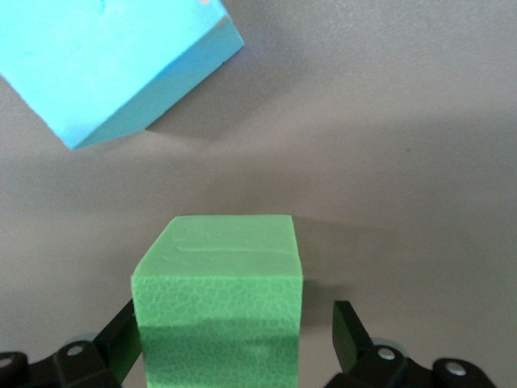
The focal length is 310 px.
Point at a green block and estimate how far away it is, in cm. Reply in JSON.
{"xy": [216, 284], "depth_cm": 10.4}
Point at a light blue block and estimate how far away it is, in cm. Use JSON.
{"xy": [99, 66], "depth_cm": 8.4}
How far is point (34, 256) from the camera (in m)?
0.17
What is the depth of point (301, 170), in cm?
15.0
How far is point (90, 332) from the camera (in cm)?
18.4
